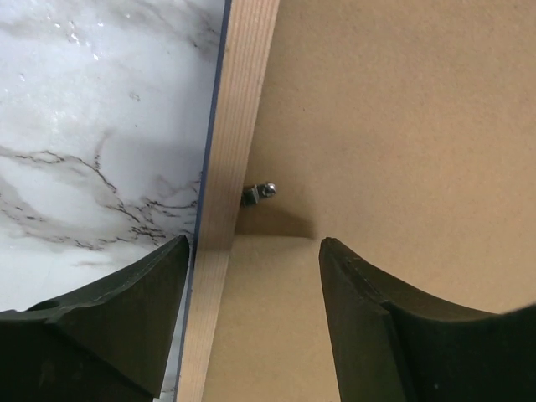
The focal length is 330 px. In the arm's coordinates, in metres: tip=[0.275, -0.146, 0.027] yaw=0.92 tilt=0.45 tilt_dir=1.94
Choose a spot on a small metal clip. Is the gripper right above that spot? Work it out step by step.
Small metal clip: pixel (255, 193)
Where the gripper would land: (252, 237)
Error right in the picture ≈ 0.002 m
Error up in the picture ≈ 0.024 m
Picture right, in the arm's axes = (cos(yaw), sin(yaw)) = (cos(0.92), sin(0.92)) = (0.606, 0.796)
Picture up, in the arm's axes = (-sin(yaw), cos(yaw)) = (-0.796, 0.606)
Move = error right * picture right + error up * picture up = 0.002 * (0.606, 0.796) + 0.024 * (-0.796, 0.606) = (-0.018, 0.016) m
New position = tip + move = (0.275, -0.146) + (-0.018, 0.016) = (0.257, -0.130) m
Distance to move = sqrt((-0.018)^2 + 0.016^2) = 0.024 m
Lined up (within 0.02 m)? 0.024 >= 0.02, so no
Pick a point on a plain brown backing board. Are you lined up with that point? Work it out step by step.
Plain brown backing board: pixel (395, 137)
Where the gripper would land: (252, 237)
Error right in the picture ≈ 0.065 m
Error up in the picture ≈ 0.045 m
Picture right, in the arm's axes = (cos(yaw), sin(yaw)) = (cos(0.92), sin(0.92)) = (0.606, 0.796)
Picture up, in the arm's axes = (-sin(yaw), cos(yaw)) = (-0.796, 0.606)
Move = error right * picture right + error up * picture up = 0.065 * (0.606, 0.796) + 0.045 * (-0.796, 0.606) = (0.004, 0.079) m
New position = tip + move = (0.275, -0.146) + (0.004, 0.079) = (0.279, -0.067) m
Distance to move = sqrt(0.004^2 + 0.079^2) = 0.079 m
Lined up (within 0.02 m)? 0.079 >= 0.02, so no
